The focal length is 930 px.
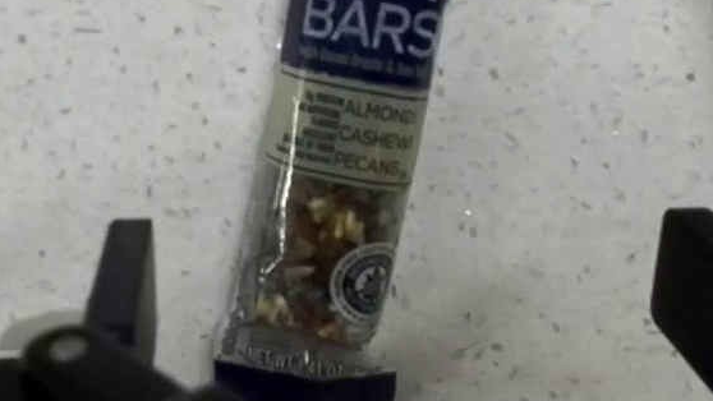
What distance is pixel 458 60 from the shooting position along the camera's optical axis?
0.23 metres

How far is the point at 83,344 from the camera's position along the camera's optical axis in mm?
110

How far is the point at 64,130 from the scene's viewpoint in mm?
227

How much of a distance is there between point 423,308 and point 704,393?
74 mm

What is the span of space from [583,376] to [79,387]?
17.3 cm

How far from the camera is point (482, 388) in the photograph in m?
0.25

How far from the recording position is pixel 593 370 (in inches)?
9.83

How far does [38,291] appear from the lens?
236 mm

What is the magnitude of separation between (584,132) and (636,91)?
1.5cm

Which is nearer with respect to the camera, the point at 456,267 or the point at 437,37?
the point at 437,37

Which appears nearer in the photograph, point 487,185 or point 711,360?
point 711,360

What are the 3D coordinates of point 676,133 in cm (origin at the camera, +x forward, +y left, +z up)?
(23.6, -7.6, 1.7)

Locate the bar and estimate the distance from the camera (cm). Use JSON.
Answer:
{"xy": [355, 78], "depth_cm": 20.9}

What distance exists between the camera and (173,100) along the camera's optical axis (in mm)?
227

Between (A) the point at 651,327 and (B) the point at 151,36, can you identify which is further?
(A) the point at 651,327

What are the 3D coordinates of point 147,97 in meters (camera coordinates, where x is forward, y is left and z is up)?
(0.226, 0.052, 0.025)

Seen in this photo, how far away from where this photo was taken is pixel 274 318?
22.6cm

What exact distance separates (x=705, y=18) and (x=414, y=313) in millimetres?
99
